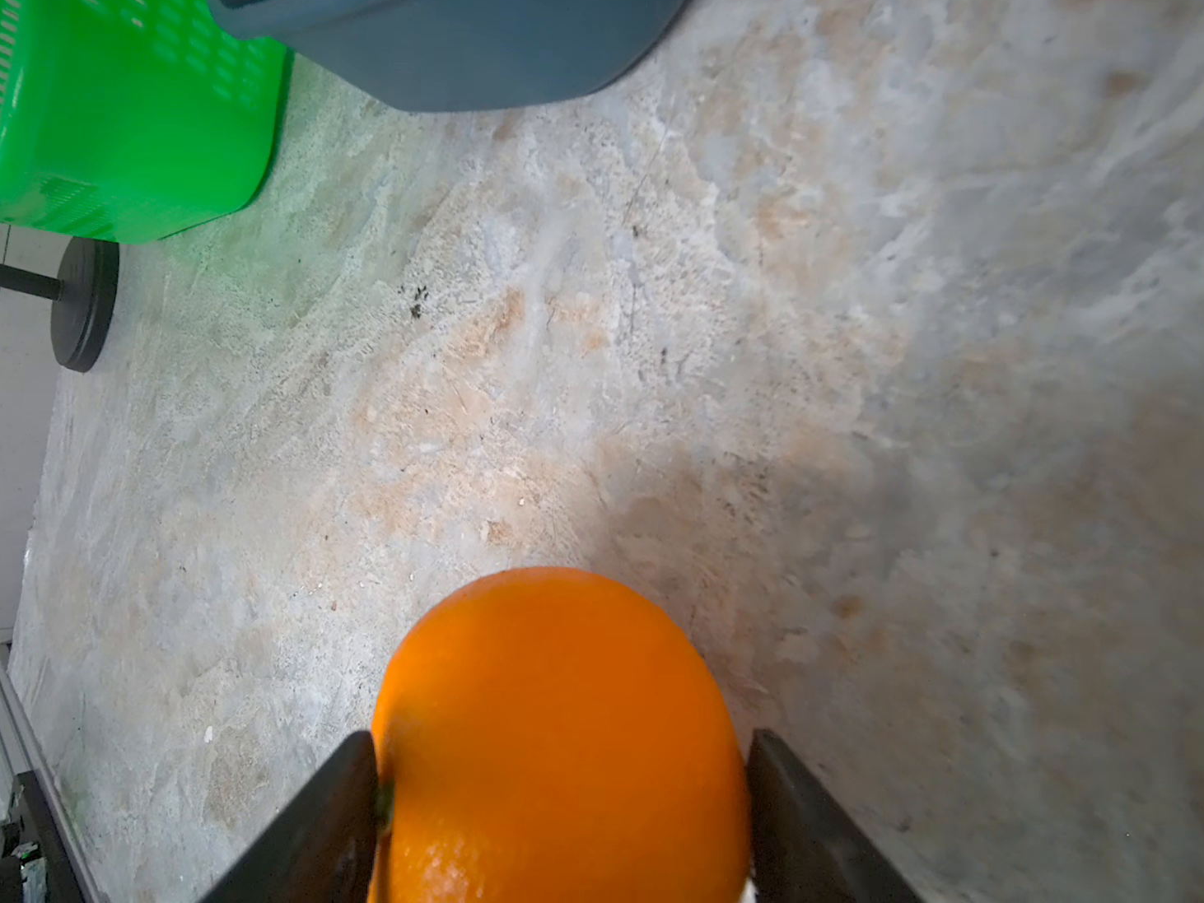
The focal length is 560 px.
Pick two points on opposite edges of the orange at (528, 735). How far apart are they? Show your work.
Real size ≈ 5.7 cm
Edges: (374, 735), (734, 735)
Apparent size = 734 − 374 = 360 px
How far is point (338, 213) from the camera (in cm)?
24.5
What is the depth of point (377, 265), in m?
0.221
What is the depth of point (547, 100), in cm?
15.9
